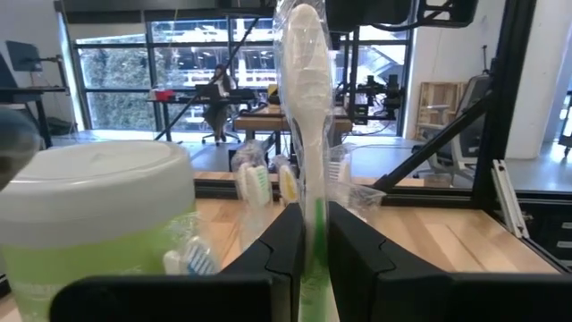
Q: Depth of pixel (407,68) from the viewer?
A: 408 cm
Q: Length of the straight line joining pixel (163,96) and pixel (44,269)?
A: 438 cm
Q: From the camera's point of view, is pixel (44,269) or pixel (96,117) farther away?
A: pixel (96,117)
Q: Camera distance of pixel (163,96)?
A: 407 cm
